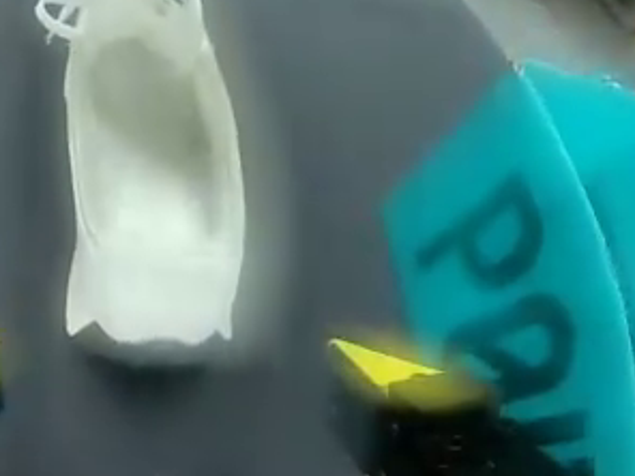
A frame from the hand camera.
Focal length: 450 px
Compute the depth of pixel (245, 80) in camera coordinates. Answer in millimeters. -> I'd say 343 mm.
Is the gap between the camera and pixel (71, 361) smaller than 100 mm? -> No
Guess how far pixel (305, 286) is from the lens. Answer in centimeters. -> About 28.9 cm from the camera.
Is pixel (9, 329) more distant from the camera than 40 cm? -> No
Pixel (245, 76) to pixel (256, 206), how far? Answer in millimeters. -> Straight line: 119 mm.
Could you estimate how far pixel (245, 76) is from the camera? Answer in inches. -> 13.6 in or so.
